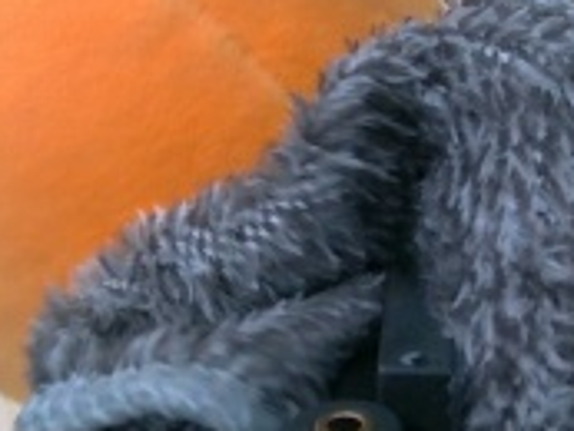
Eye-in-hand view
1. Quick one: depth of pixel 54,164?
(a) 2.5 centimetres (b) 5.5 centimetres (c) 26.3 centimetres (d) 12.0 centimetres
(d) 12.0 centimetres
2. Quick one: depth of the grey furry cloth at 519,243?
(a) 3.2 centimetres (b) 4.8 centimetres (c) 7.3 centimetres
(c) 7.3 centimetres
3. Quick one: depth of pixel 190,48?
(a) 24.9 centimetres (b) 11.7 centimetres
(b) 11.7 centimetres
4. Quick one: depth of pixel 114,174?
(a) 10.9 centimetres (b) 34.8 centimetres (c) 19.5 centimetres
(a) 10.9 centimetres
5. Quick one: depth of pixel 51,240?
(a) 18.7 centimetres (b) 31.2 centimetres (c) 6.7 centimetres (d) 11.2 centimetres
(d) 11.2 centimetres
